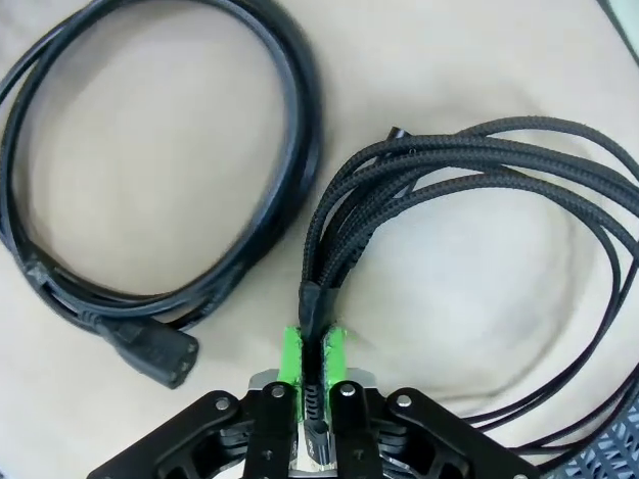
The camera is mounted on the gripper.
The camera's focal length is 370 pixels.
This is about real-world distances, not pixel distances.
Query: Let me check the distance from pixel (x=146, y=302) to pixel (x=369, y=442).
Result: 98 millimetres.
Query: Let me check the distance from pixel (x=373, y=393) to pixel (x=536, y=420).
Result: 165 millimetres.
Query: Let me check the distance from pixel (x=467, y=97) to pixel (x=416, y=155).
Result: 36 millimetres.
